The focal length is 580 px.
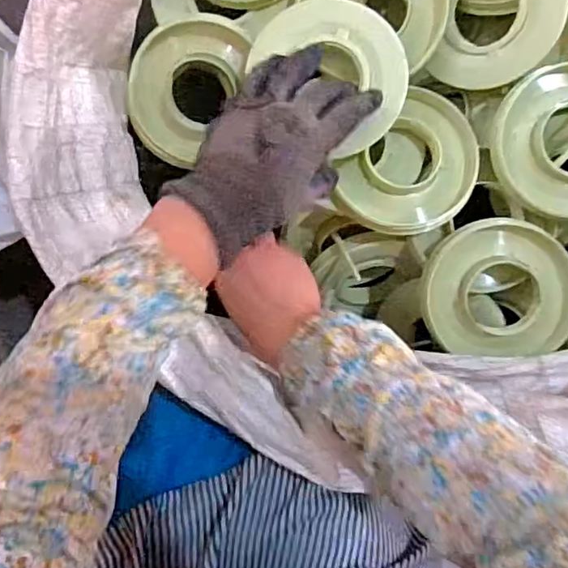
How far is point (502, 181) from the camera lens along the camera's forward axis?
0.52 metres

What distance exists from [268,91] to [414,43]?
0.18 metres

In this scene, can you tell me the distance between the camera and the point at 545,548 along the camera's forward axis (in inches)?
12.65

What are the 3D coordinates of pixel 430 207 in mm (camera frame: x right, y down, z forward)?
(130, -71, 520)

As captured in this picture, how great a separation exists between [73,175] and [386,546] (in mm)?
403

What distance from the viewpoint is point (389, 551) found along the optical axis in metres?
0.48

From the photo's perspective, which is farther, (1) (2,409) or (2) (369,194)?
(2) (369,194)

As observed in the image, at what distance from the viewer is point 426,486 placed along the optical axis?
37.8cm

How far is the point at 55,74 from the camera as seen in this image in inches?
18.01

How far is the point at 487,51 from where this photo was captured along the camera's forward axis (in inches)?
19.61

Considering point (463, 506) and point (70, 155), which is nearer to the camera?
point (463, 506)

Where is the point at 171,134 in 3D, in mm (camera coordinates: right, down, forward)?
(-108, -143, 542)

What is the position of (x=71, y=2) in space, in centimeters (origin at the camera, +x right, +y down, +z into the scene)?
(-17.1, -22.8, 44.8)

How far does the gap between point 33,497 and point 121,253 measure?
136 millimetres

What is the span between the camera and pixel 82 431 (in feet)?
1.03

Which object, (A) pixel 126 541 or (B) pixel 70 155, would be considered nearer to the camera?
(A) pixel 126 541

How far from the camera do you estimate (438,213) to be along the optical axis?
0.52 metres

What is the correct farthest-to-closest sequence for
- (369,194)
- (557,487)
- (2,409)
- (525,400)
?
1. (369,194)
2. (525,400)
3. (557,487)
4. (2,409)

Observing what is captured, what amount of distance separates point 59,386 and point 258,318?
0.19 metres

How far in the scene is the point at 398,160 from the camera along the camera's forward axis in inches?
20.64

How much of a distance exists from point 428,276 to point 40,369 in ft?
1.06

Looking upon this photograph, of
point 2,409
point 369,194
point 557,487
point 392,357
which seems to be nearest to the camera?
point 2,409

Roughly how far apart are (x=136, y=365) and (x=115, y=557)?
19.6 centimetres
